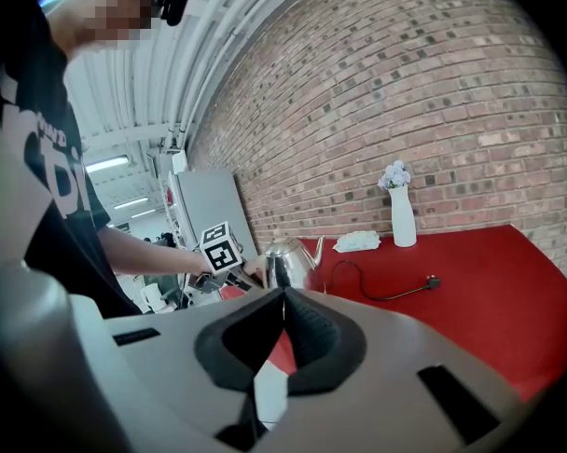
Looking at this photo, what's the depth of the spot at pixel (x=314, y=283)? [millimeters] Roughly is fine.
338
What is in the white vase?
Pale purple flowers
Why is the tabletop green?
The tabletop is red, not green.
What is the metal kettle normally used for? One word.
Boiling
